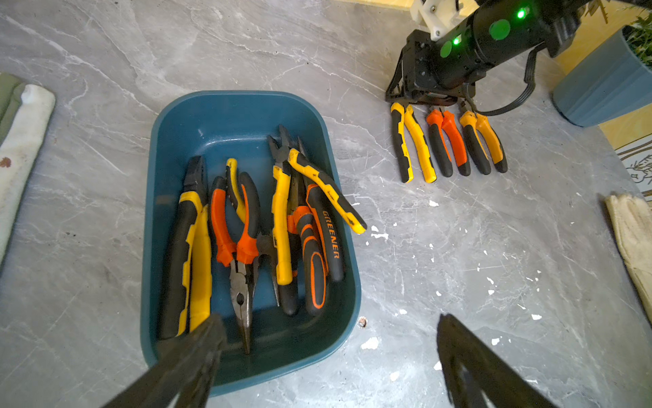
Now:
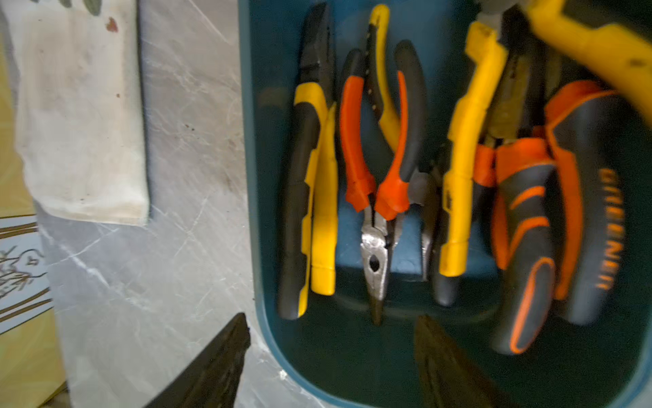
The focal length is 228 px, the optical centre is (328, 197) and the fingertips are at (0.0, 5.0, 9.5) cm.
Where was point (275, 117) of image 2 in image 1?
[166, 206]
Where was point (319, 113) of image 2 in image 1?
[196, 206]
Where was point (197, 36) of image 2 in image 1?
[96, 171]
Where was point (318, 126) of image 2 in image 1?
[195, 213]
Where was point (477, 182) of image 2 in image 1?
[290, 232]
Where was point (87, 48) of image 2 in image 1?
out of view
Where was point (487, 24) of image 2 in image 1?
[278, 166]
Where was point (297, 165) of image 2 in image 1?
[180, 232]
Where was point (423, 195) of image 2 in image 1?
[267, 248]
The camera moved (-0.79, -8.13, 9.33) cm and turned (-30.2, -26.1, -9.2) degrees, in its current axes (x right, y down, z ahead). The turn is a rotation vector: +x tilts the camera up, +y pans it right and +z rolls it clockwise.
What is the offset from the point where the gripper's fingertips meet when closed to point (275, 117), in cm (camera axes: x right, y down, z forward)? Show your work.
In image 1: (166, 206)
Lens distortion: small, but non-square pixels can throw off triangulation
Estimated depth ≈ 11.6 cm
Right of the camera ≈ -2.7 cm
Down from the camera ≈ -3.8 cm
Offset = (right, down, depth) − fingertips = (-2.7, -3.8, 11.6) − (0.0, 5.0, 9.5) = (-2.7, -8.8, 2.1) cm
Between the fingers? no
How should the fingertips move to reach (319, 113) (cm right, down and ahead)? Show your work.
In image 1: (196, 206)
Lens distortion: small, but non-square pixels can throw off triangulation
Estimated depth ≈ 12.7 cm
Right of the camera ≈ -0.5 cm
Down from the camera ≈ -4.3 cm
Offset = (right, down, depth) − fingertips = (-0.5, -4.3, 12.7) − (0.0, 5.0, 9.5) = (-0.5, -9.3, 3.2) cm
Between the fingers? no
